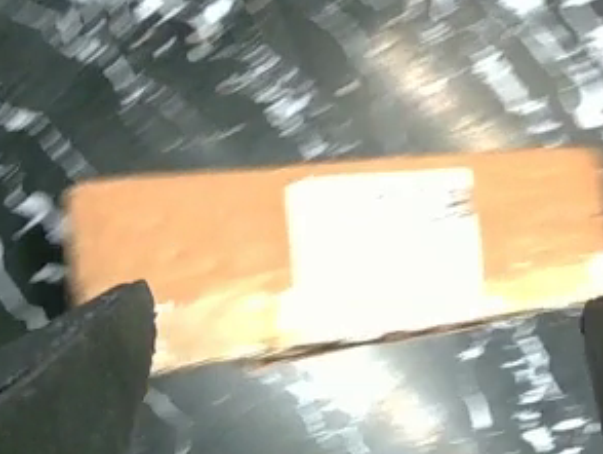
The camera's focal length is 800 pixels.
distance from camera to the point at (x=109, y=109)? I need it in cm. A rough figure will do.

37 cm

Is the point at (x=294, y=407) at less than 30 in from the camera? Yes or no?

yes

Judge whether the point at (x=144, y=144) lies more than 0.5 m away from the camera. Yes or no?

no

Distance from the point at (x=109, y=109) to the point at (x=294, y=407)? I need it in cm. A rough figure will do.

16 cm

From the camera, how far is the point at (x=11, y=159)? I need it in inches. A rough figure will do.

14 in

